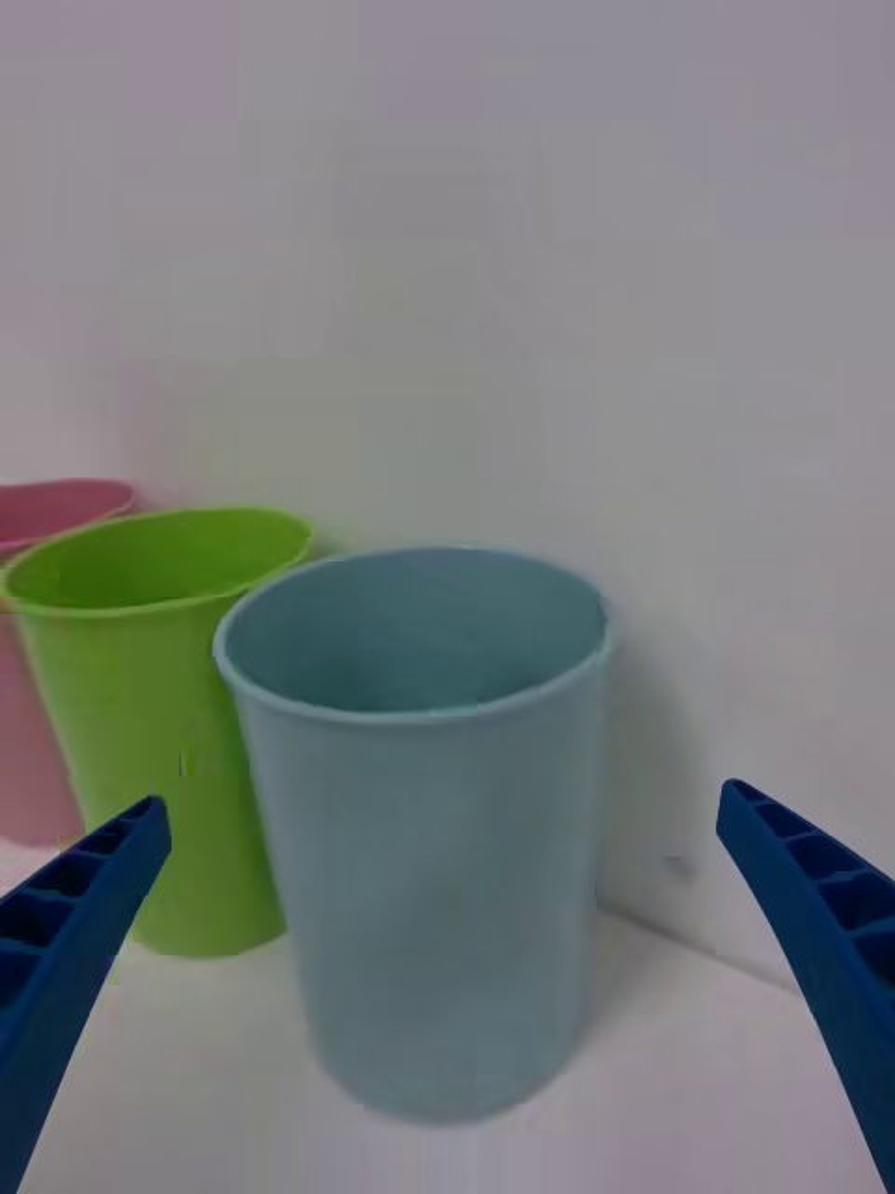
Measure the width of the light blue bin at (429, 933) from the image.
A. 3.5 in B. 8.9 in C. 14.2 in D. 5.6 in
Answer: D. 5.6 in
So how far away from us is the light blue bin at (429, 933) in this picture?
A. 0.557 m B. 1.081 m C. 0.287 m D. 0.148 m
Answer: C. 0.287 m
